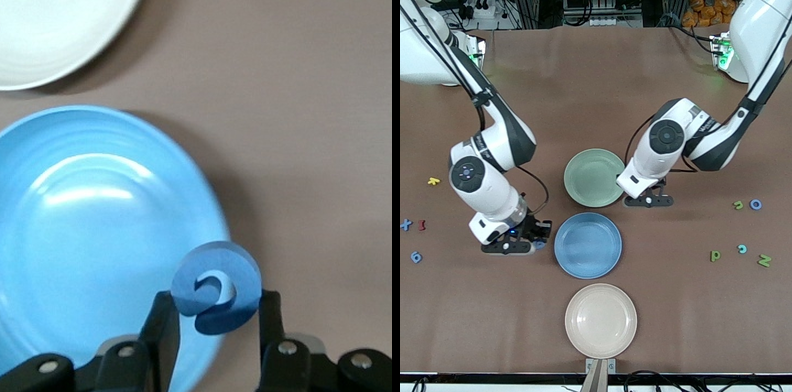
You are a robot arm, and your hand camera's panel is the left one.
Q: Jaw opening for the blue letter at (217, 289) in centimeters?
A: 3.2 cm
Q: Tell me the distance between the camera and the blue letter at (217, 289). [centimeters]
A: 14.5 cm
